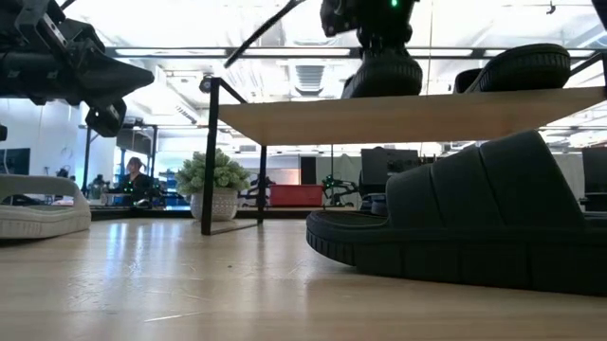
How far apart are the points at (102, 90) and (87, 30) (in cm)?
9.2
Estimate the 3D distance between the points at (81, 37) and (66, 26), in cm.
1.8
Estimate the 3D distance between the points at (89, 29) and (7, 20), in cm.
8.3
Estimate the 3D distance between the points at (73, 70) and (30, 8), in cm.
6.5
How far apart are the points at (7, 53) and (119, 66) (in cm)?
12.2
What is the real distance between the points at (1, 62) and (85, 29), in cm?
10.0
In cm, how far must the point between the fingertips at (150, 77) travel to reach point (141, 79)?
1.2
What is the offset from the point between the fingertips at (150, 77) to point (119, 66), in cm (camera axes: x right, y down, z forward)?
-3.1, -0.9, -1.4
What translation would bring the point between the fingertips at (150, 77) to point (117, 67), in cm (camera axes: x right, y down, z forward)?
-3.4, -0.7, -1.5
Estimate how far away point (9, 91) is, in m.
0.37
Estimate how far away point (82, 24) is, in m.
0.40
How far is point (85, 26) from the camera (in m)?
0.40
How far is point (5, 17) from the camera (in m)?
0.37
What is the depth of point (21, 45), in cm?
40.3
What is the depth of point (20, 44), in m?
0.40
